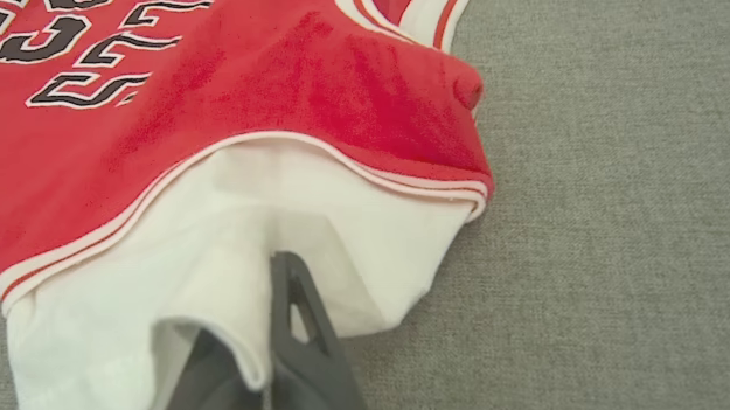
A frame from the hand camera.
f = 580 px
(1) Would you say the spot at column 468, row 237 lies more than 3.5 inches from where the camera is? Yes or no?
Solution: yes
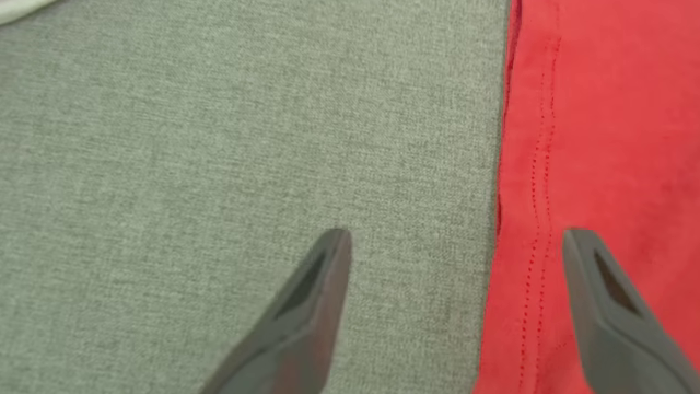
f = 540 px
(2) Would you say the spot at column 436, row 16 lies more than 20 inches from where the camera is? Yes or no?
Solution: no
